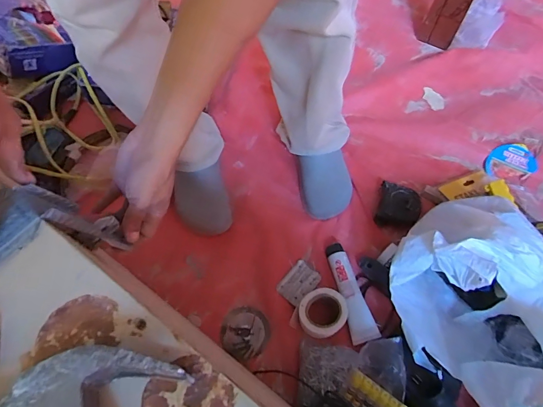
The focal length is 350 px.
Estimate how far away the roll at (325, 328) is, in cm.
61.5
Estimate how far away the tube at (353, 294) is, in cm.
64.0
